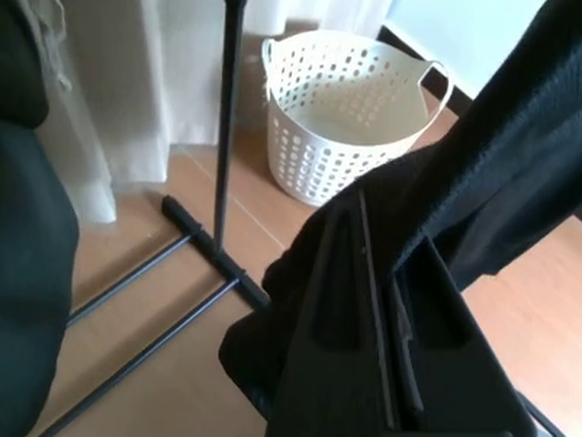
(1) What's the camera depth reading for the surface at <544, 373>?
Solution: Approximately 116.6 cm
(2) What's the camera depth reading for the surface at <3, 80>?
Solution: Approximately 21.1 cm
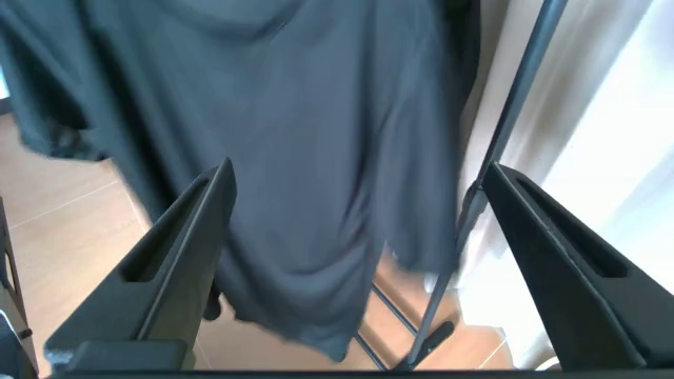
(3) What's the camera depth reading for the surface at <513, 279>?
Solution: Approximately 91.4 cm
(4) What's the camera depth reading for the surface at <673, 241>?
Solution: Approximately 53.7 cm
